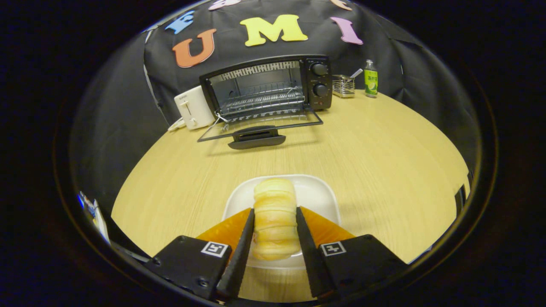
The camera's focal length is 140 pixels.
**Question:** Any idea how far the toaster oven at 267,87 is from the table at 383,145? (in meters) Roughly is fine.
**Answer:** 0.45 metres.

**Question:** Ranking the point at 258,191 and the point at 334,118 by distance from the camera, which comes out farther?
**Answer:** The point at 334,118.

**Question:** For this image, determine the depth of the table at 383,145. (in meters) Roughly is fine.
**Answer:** 0.21 metres.

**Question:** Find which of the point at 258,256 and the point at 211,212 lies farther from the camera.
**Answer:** The point at 211,212.

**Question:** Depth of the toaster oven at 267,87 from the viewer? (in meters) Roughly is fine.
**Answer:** 0.47 metres.

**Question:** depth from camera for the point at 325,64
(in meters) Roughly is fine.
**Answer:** 0.24 metres.

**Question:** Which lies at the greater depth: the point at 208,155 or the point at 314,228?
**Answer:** The point at 208,155.

